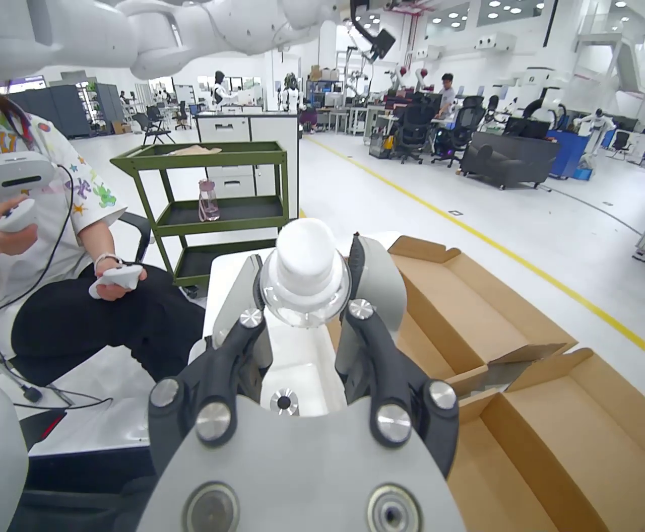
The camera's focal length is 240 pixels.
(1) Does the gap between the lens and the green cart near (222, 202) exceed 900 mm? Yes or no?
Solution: yes
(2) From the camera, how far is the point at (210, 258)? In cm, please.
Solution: 147.6 cm
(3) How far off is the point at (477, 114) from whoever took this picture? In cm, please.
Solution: 337.4 cm
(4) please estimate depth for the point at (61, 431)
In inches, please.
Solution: 19.8 in
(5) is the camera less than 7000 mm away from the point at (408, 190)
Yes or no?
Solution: yes
